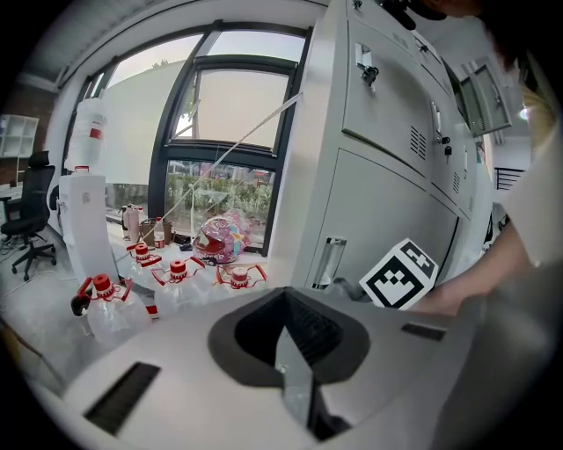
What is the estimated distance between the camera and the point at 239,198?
1.006 metres

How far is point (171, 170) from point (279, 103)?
985 mm

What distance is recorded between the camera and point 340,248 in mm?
229

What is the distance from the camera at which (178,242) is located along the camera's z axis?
2.751ft

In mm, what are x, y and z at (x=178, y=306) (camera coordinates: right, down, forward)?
(-393, 310, 376)

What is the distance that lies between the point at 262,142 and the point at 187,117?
0.744 metres

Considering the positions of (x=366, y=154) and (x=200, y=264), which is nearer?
(x=366, y=154)

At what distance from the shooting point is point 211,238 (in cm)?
68.1

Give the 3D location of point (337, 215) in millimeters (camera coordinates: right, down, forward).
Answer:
(93, -15, 213)

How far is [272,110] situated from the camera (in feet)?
2.654

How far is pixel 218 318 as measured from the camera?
0.059 metres

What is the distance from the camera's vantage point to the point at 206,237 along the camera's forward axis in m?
0.684

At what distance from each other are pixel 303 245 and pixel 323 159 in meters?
0.143

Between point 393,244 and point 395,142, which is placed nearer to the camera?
point 395,142

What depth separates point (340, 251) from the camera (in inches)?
9.08

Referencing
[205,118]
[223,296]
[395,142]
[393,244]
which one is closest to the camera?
[395,142]

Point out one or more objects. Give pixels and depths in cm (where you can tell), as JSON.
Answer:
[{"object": "locker door", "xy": [386, 202], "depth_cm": 21.8}, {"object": "white water dispenser", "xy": [84, 219]}, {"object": "office chair", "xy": [31, 211]}]

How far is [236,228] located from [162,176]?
78.0cm
